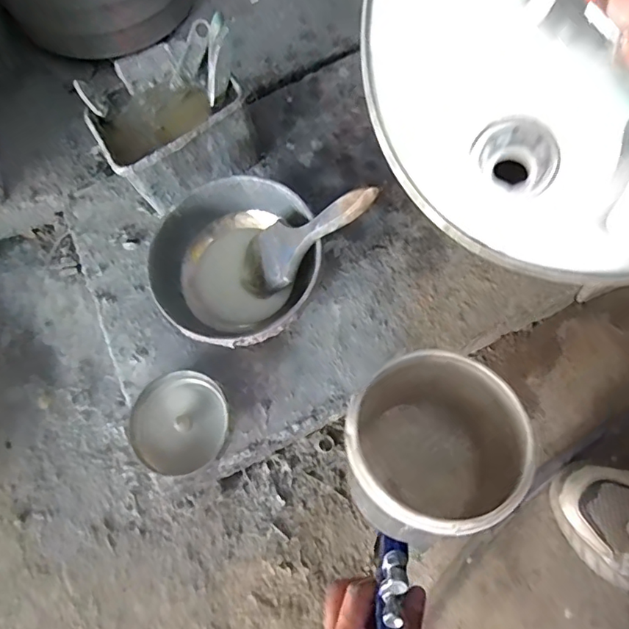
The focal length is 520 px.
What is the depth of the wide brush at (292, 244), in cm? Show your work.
Edges: (256, 296), (369, 186)
True size across the line of sight ~ 15.4 cm
Size in pixels = sqrt((369 - 256)**2 + (296 - 186)**2) = 158 px
Depth = focal length * true size / size in pixels = 520 * 15.4 / 158 = 50.7 cm
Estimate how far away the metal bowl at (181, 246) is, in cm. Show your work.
Edges: (148, 261), (321, 261)
True size across the line of sight ~ 18.5 cm
Size in pixels = 321 - 148 = 173 px
Depth = focal length * true size / size in pixels = 520 * 18.5 / 173 = 55.6 cm
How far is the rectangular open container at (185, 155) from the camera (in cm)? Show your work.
Edges: (108, 165), (255, 133)
True size across the line of sight ~ 17.0 cm
Size in pixels = sqrt((255 - 108)**2 + (165 - 133)**2) = 150 px
Depth = focal length * true size / size in pixels = 520 * 17.0 / 150 = 58.9 cm
